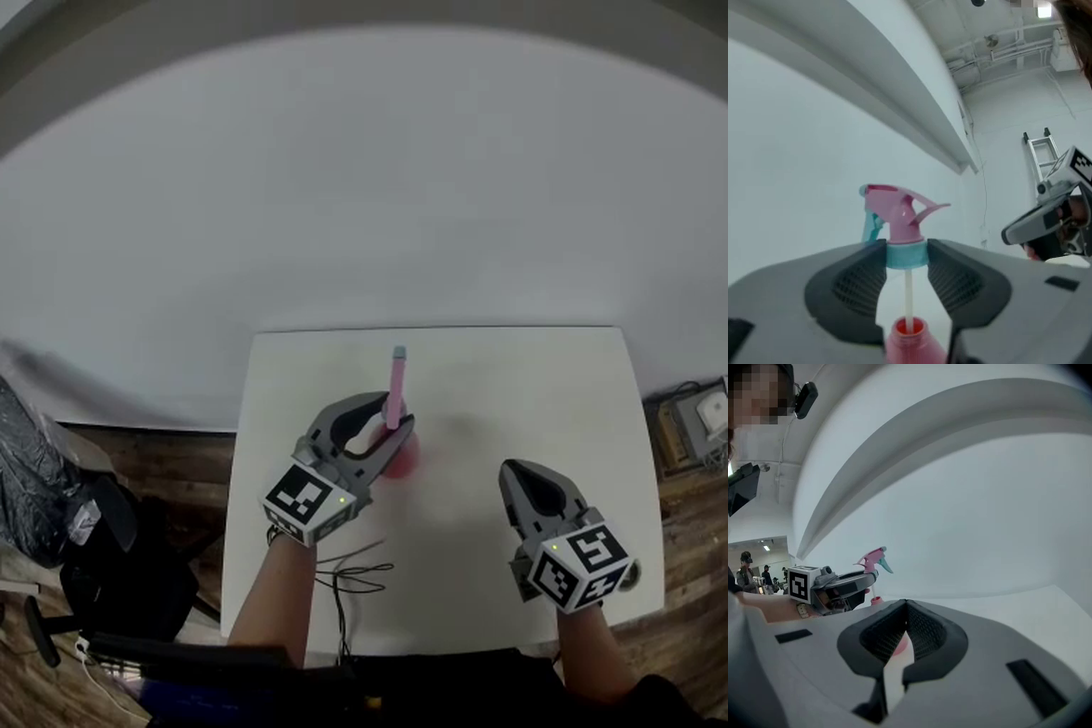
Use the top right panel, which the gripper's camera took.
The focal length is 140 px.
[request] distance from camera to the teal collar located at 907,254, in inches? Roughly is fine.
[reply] 4 inches
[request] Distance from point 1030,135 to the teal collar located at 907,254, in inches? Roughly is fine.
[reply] 98 inches
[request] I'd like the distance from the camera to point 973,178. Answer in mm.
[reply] 1805 millimetres
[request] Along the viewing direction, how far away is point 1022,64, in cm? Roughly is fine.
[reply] 154 centimetres
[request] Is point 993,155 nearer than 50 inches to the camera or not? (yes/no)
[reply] no
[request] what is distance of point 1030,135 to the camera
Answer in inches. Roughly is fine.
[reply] 65 inches
